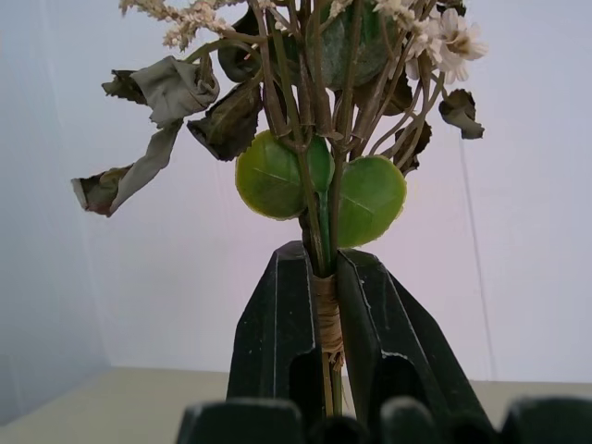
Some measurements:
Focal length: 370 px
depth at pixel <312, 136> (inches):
3.8
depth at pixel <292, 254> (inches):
3.5
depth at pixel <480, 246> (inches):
20.7
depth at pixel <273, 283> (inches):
3.0
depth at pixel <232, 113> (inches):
4.0
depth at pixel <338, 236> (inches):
4.2
